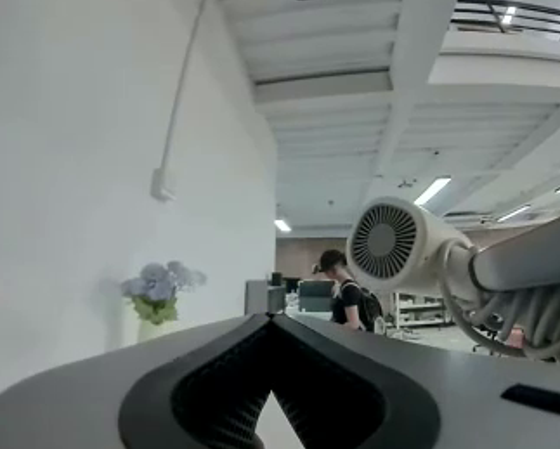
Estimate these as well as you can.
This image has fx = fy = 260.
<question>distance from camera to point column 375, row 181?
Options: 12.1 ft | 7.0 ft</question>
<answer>12.1 ft</answer>
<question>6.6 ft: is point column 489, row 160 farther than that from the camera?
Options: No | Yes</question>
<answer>Yes</answer>
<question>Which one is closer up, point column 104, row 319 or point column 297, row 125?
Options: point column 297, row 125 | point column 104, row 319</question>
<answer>point column 104, row 319</answer>
